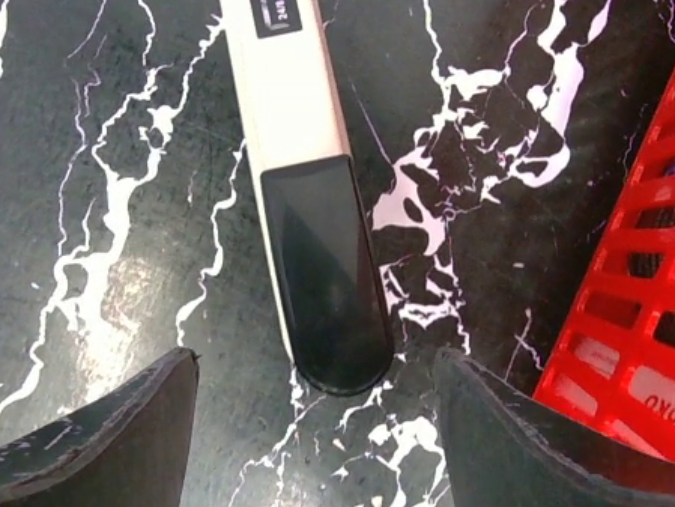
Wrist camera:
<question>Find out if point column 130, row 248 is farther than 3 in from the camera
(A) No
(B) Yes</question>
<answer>(B)</answer>
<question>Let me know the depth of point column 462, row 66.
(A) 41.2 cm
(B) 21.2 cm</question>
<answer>(B)</answer>
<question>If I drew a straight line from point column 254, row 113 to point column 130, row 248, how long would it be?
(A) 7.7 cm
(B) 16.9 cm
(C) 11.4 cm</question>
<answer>(A)</answer>
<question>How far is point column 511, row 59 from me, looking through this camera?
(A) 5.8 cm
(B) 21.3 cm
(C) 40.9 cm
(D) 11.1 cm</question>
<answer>(B)</answer>
